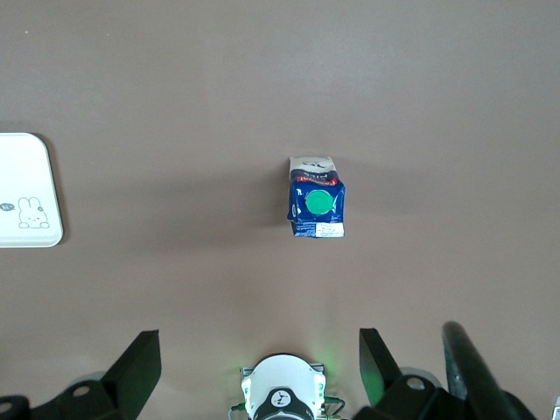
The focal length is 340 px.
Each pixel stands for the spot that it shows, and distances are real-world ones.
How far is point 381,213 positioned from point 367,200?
0.04 m

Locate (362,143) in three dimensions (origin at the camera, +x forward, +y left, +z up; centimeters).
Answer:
(61.7, -14.7, 12.5)

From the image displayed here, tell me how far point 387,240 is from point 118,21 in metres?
0.62

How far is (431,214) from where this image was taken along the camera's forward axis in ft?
2.15

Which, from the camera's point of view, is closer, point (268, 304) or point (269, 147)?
point (269, 147)

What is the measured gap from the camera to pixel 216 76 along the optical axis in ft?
1.92

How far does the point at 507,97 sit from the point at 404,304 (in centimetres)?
44.0

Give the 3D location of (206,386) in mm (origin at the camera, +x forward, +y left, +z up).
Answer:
(776, 176, -404)

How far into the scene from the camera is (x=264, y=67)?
0.58 m

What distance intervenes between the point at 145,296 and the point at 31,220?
0.27 m

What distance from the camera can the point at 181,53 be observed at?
575 mm

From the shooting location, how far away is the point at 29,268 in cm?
69.1

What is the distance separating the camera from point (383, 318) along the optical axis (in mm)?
722

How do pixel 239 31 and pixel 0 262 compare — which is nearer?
pixel 239 31

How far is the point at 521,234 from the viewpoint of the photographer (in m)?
0.67

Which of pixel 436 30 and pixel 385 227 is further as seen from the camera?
pixel 385 227

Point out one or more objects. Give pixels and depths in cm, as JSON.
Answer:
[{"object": "tray", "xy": [27, 187], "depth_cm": 63.5}, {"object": "milk", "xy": [316, 209], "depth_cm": 44.0}]

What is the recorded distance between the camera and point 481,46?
570mm
